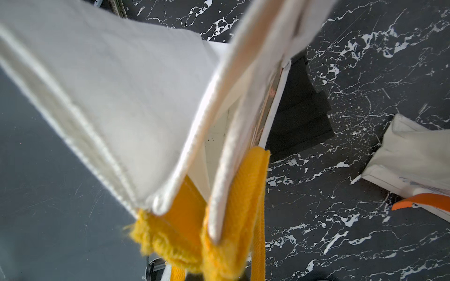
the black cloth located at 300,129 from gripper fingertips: 30.6 cm
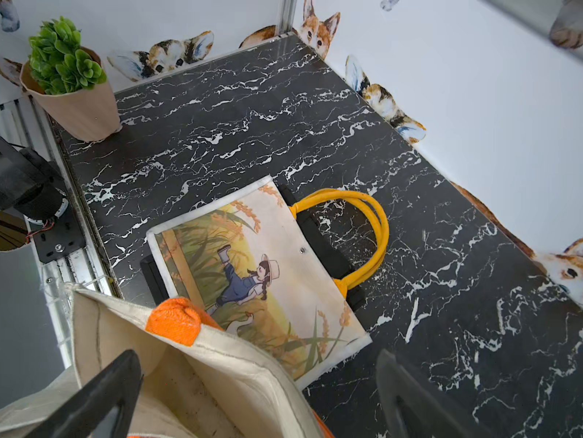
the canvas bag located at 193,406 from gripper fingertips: 30.8 cm
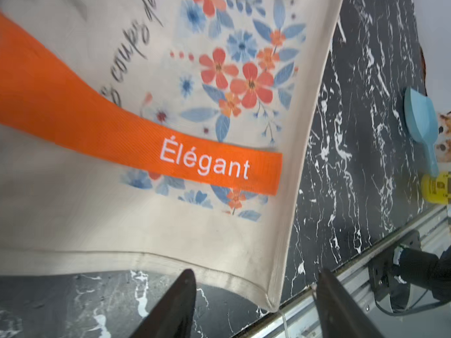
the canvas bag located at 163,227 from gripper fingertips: 13.7 cm
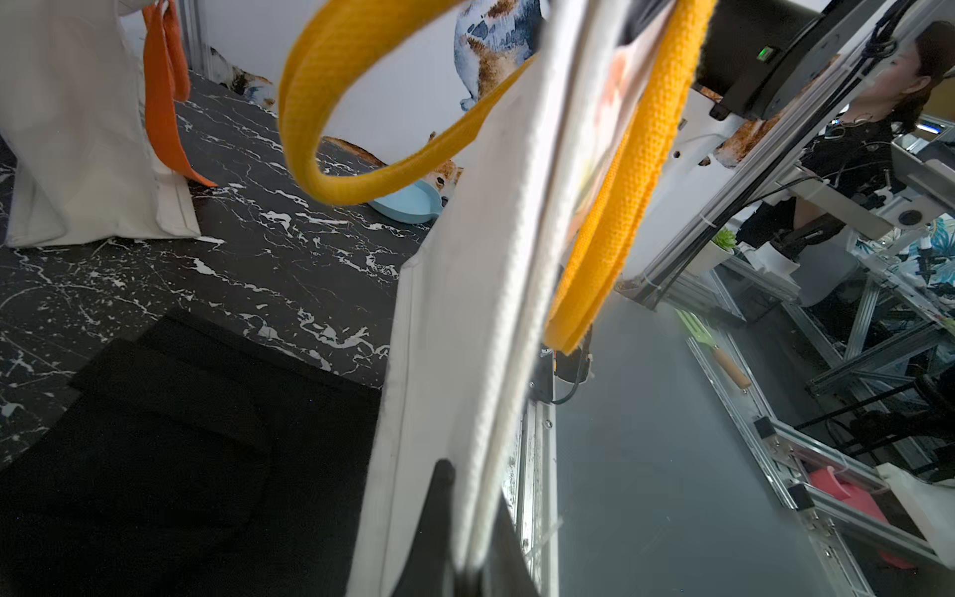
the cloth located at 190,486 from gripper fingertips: 27.1 cm
